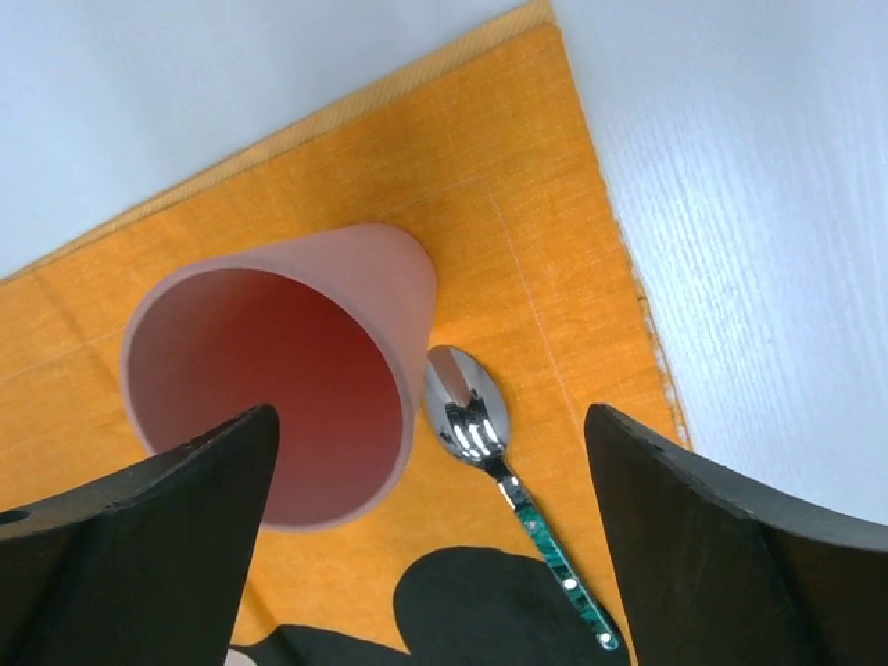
Rotate the picture so its right edge becomes the top. Is the cup located at (310,326) now below or above the metal utensil located at (464,401)?
[a] below [b] above
=> a
Judging by the camera image, is 'the gripper is not to the left of the cup located at (310,326)' false or true?
[a] false [b] true
=> b
